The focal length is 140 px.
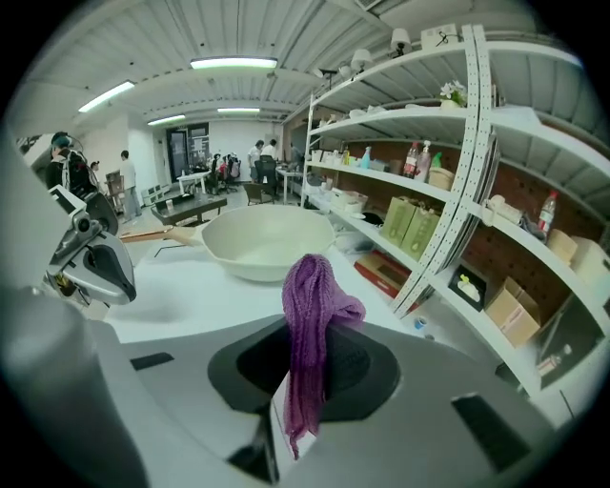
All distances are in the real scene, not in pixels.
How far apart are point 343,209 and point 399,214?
64.7 centimetres

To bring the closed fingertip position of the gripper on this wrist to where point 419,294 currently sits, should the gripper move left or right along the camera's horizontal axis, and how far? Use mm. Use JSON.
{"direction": "right", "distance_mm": 693}

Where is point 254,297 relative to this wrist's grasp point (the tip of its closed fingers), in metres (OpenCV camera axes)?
(-0.091, 0.050, 0.154)

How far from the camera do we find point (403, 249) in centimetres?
82.6

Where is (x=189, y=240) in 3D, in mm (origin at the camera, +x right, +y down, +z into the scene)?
(-239, -8, 252)

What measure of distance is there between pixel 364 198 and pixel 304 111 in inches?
141.50

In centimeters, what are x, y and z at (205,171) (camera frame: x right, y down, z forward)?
(-269.2, -199.2, 321.5)

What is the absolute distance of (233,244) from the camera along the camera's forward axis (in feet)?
1.195

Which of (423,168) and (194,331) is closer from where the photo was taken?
(194,331)

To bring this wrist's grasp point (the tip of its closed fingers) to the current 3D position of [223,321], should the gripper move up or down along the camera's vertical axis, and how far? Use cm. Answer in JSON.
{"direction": "down", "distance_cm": 7.7}

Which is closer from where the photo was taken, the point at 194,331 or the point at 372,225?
the point at 194,331

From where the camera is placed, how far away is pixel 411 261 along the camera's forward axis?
760mm

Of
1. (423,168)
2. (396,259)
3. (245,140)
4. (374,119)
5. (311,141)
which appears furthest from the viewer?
(245,140)

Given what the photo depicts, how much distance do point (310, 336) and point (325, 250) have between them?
19.6 cm

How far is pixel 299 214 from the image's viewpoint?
17.71 inches

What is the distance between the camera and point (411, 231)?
759 mm

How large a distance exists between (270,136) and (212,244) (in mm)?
6581

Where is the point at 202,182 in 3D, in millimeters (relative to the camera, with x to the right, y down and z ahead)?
(-2150, -1306, 2532)

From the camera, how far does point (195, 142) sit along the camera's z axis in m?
3.959

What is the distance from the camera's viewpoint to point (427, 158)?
63.5 centimetres

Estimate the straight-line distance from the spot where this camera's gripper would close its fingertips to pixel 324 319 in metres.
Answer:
0.030

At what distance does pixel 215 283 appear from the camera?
0.903 ft

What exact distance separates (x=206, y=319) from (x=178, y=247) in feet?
0.984

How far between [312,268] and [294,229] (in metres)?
0.354

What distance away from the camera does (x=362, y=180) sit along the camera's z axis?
6.078ft

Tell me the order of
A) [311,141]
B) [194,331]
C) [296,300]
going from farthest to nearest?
1. [311,141]
2. [194,331]
3. [296,300]

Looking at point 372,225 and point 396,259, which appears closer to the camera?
point 372,225
